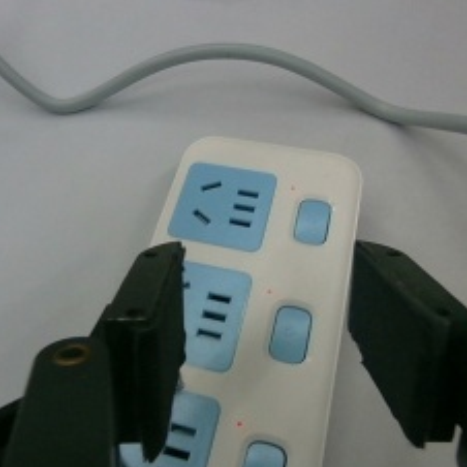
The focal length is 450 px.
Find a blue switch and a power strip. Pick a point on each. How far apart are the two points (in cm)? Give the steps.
Blue switch: pixel (290, 335), depth ≈ 14.5 cm
Power strip: pixel (259, 213), depth ≈ 16.5 cm
Offset in the image plane ≈ 4.2 cm
Depth offset = 16.5 - 14.5 = 2.0 cm
Total distance = √(offset in the image plane² + depth offset²) = √(4.2² + 2.0²) = 4.7 cm
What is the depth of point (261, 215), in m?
0.17
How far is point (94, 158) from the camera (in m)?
0.22
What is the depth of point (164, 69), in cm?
24.7
